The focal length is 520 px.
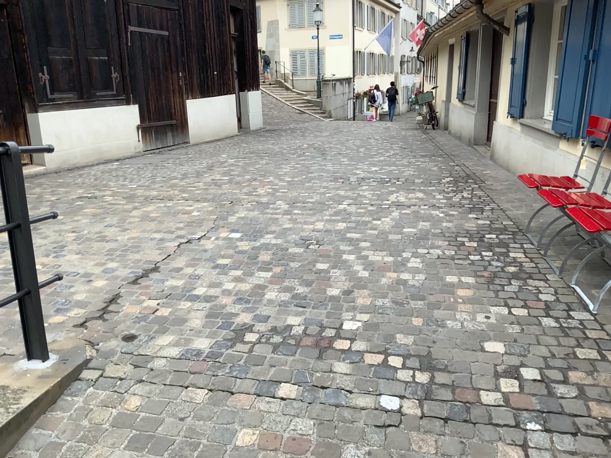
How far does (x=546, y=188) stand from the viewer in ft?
12.4

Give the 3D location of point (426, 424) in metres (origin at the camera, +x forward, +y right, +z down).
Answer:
(1.99, 0.46, 0.74)

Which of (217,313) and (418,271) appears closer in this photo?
(217,313)

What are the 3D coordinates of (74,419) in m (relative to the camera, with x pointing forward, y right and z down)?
(2.05, -0.91, 0.75)

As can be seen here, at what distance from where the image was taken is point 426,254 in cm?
372

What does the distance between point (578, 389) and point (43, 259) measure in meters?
3.52

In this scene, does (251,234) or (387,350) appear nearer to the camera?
(387,350)

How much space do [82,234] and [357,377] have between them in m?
3.02

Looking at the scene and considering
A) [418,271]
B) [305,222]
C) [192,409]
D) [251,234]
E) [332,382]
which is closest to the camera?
[192,409]

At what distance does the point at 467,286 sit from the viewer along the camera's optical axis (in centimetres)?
316

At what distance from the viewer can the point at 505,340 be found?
2535mm

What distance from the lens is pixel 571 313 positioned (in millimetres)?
2778

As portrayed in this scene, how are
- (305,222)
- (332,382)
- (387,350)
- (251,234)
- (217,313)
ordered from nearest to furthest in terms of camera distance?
1. (332,382)
2. (387,350)
3. (217,313)
4. (251,234)
5. (305,222)

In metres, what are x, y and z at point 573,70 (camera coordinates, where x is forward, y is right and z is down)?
(4.39, 2.24, -1.33)

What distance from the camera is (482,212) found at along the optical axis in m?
4.73

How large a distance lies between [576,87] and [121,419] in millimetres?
4167

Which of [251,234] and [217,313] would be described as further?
[251,234]

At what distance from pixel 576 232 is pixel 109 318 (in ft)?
11.2

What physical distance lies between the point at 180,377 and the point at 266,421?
500 mm

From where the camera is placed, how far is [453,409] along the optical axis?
6.78ft

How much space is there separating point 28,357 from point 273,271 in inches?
61.8

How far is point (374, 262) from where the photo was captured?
3614 millimetres

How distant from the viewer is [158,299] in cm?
311
